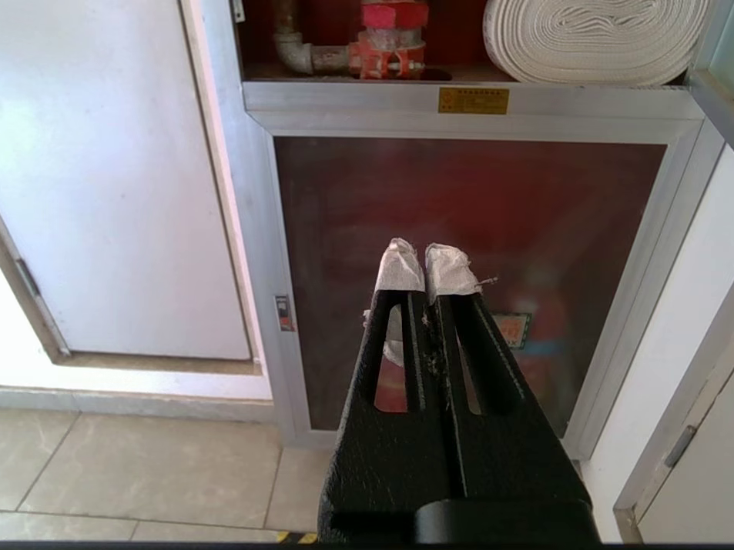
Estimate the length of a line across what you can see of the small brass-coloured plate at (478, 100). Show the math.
Physical size: about 9.1 cm
Edge pixels: (439, 99), (508, 101)
Size in pixels = sqrt((508 - 439)^2 + (101 - 99)^2) = 69 px
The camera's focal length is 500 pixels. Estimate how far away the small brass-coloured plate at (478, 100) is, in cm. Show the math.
Depth = focal length * physical size / size in pixels = 500 * 9.1 / 69 = 65.9 cm
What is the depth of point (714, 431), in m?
0.759
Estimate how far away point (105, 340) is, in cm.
133.4
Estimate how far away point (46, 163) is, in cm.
101.9
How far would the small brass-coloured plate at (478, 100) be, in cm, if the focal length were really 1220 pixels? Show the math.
Depth = focal length * physical size / size in pixels = 1220 * 9.1 / 69 = 160.9 cm
